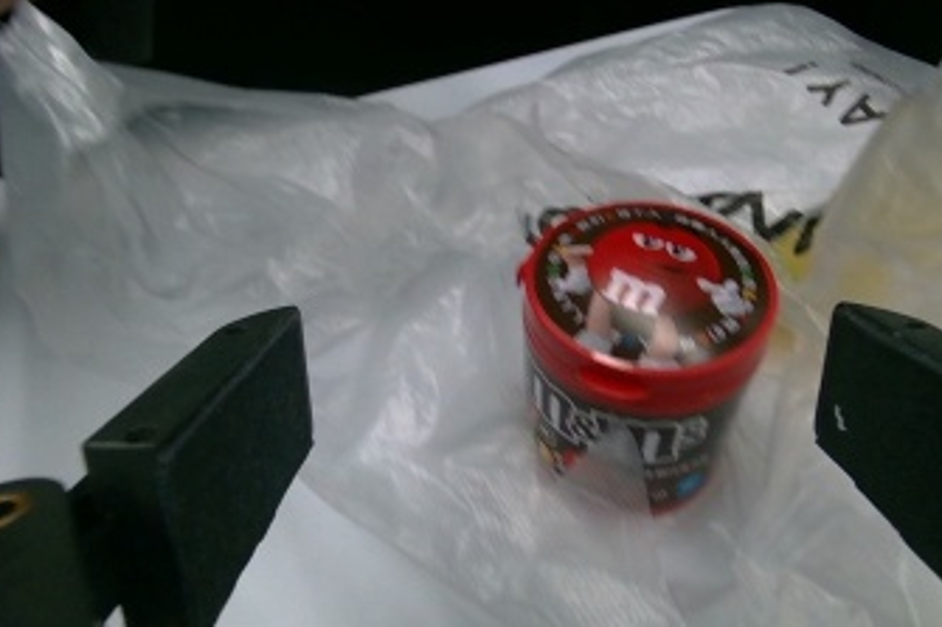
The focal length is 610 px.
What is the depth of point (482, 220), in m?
0.243
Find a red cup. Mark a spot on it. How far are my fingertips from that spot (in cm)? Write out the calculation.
Where the fingertips would meet: at (556, 325), depth ≈ 11.2 cm
Red cup: at (648, 282), depth ≈ 15.4 cm
Ahead = object depth − fingertip depth = 15.4 − 11.2 = 4.2 cm
Right of the fingertips ≈ 2.6 cm
Down from the fingertips ≈ -0.8 cm
Straight-line distance = √(ahead² + right² + down²) = √(4.2² + 2.6² + (-0.8)²) = 5.0 cm
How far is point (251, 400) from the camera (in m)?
0.074
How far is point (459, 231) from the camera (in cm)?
24.2
